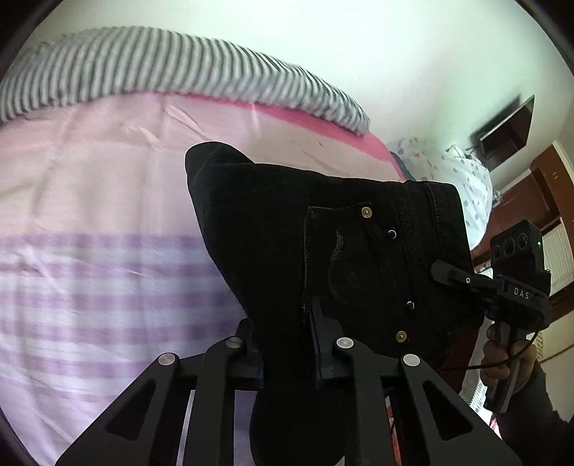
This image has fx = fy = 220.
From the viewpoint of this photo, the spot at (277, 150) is 0.301 m away.
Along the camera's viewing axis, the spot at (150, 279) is 0.146 m out.
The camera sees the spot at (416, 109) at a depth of 0.648 m.
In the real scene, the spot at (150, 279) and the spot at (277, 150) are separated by 0.243 m, point to point.
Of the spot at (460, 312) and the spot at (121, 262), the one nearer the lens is the spot at (121, 262).
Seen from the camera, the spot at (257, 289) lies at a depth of 0.107 m.
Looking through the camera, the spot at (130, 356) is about 0.113 m away.
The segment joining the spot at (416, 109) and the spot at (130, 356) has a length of 1.024 m.
